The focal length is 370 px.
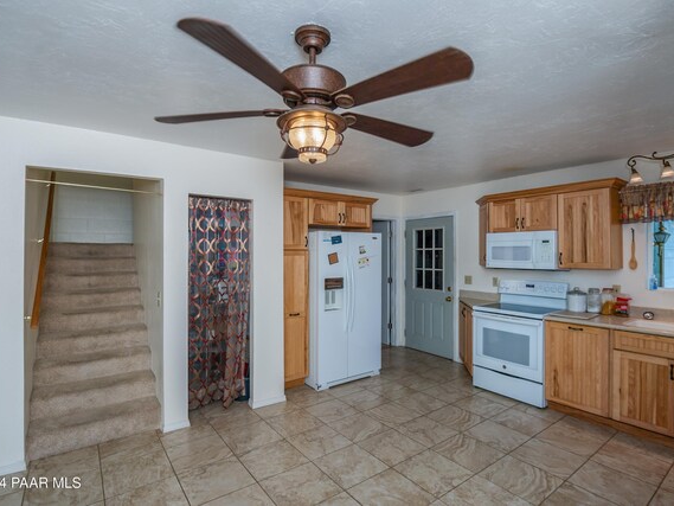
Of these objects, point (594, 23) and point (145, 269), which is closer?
point (594, 23)

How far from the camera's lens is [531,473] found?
8.17 feet

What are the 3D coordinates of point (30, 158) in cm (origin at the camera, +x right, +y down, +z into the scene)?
(-210, -65, 257)

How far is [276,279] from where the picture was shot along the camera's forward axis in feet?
12.1

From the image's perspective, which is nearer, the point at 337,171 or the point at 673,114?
the point at 673,114

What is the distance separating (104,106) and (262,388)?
264cm

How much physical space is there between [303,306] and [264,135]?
1911 mm

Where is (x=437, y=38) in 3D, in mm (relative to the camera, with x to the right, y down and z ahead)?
(428, -909, 1569)

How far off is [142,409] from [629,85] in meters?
4.07

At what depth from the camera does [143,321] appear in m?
3.93

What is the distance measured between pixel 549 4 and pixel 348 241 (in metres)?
2.99

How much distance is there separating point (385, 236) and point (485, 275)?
1.68m

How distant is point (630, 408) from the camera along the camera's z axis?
298 centimetres

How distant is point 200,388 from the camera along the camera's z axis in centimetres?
348

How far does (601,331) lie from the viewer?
315 centimetres

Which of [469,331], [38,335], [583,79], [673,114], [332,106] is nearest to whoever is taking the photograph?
[332,106]

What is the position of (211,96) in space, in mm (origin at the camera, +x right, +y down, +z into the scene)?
(-714, -891, 2128)

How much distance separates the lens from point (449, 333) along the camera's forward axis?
16.5ft

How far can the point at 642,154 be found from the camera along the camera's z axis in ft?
10.9

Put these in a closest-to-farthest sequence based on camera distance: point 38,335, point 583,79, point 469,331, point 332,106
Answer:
point 332,106, point 583,79, point 38,335, point 469,331

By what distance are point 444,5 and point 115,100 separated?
1.92 m

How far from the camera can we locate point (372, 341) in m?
4.42

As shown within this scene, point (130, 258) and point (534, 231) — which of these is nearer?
point (534, 231)
